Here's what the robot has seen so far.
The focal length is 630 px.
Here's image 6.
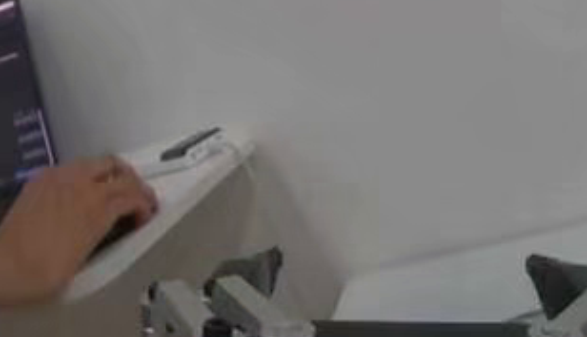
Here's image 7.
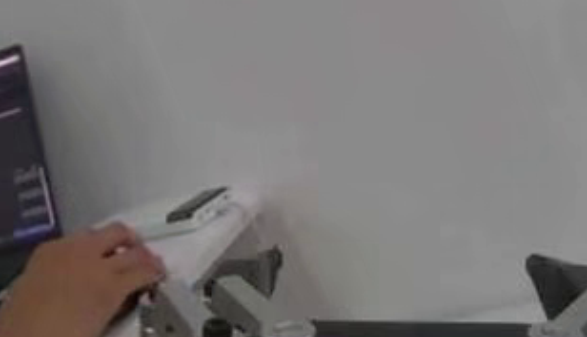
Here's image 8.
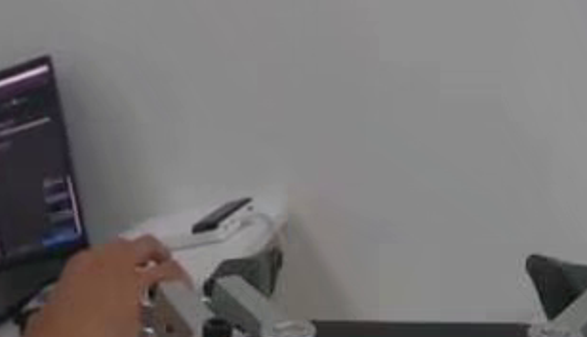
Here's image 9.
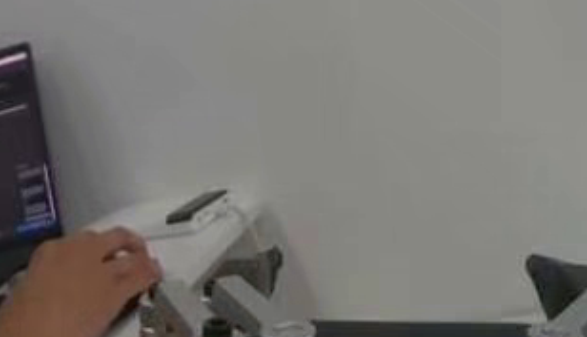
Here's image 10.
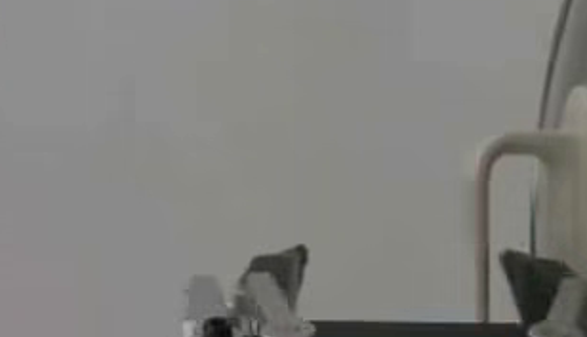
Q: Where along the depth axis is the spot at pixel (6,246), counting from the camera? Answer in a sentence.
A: Measured from the camera, the spot at pixel (6,246) is 58 centimetres away.
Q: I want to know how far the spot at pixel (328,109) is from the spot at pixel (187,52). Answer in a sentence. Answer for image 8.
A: The straight-line distance between the spot at pixel (328,109) and the spot at pixel (187,52) is 18 centimetres.
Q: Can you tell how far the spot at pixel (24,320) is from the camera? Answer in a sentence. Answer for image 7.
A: The spot at pixel (24,320) is at a depth of 43 centimetres.
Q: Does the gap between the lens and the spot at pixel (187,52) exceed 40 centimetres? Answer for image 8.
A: Yes
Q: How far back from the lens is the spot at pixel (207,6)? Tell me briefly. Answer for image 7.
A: The depth of the spot at pixel (207,6) is 71 centimetres.
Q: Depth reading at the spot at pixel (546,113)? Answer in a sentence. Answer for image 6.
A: The depth at the spot at pixel (546,113) is 65 centimetres.
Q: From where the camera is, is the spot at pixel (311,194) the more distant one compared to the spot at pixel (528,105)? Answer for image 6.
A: Yes
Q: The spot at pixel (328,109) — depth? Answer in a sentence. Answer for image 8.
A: From the lens, the spot at pixel (328,109) is about 71 centimetres away.
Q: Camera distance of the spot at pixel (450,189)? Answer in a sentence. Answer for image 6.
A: Relative to the camera, the spot at pixel (450,189) sits at a depth of 71 centimetres.
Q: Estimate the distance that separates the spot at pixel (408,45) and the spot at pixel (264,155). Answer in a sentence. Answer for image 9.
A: The segment joining the spot at pixel (408,45) and the spot at pixel (264,155) has a length of 21 centimetres.
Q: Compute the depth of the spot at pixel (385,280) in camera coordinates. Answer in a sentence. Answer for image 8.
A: The distance between the lens and the spot at pixel (385,280) is 74 centimetres.
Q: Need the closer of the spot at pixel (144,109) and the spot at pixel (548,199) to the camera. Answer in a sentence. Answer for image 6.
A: Weighing the spot at pixel (144,109) against the spot at pixel (548,199) for camera distance, the nearer is the spot at pixel (548,199).
